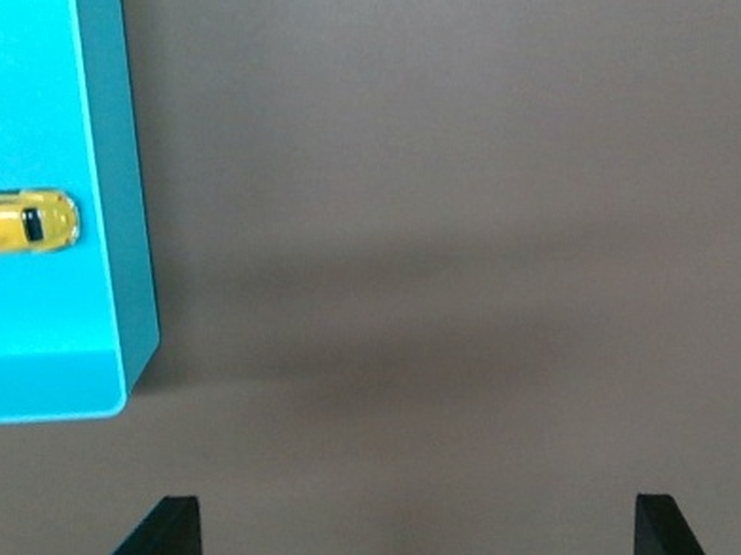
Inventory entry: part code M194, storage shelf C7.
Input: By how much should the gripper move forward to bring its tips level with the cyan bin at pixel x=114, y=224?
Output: 31.7 centimetres
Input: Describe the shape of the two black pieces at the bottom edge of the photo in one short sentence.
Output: They are wedge-shaped, each with a sloping outer side.
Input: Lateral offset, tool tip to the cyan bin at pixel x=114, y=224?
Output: 22.0 centimetres to the left
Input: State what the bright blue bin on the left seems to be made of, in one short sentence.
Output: The bright blue bin seems to be made of plastic.
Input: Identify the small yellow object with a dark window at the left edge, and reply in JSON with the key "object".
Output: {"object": "toy car"}
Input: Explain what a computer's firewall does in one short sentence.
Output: A firewall filters network traffic to block unwanted connections.
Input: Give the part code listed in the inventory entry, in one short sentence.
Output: The part code is M194.
